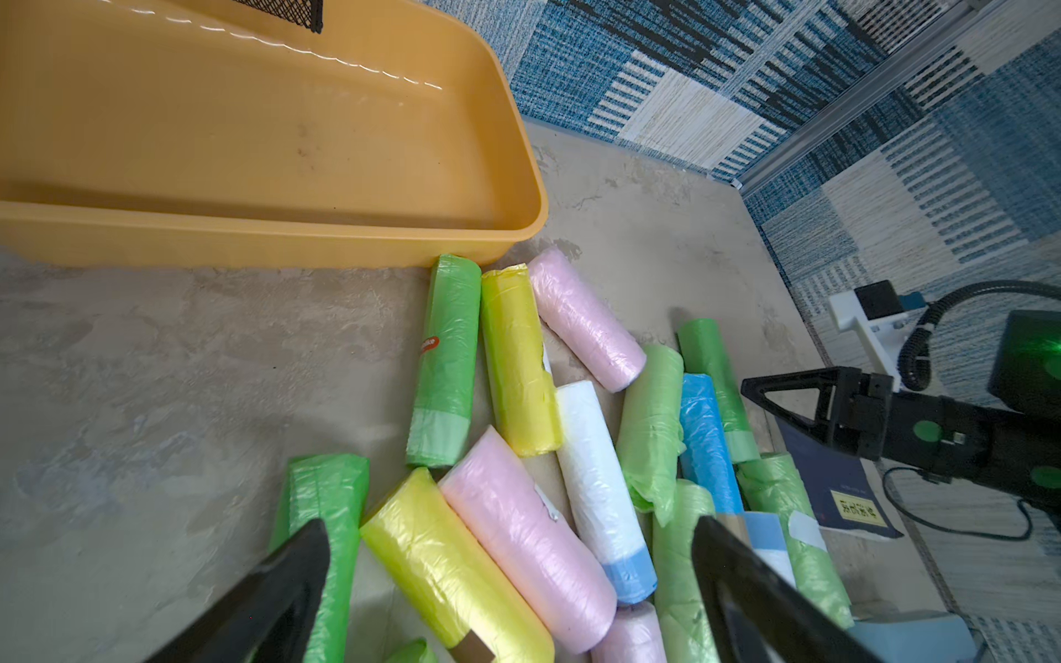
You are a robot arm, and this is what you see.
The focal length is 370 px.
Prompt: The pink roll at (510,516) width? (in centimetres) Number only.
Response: 5

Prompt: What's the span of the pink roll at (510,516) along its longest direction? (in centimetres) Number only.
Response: 13

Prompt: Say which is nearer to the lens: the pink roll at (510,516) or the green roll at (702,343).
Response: pink roll

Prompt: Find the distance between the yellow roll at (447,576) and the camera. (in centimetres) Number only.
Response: 20

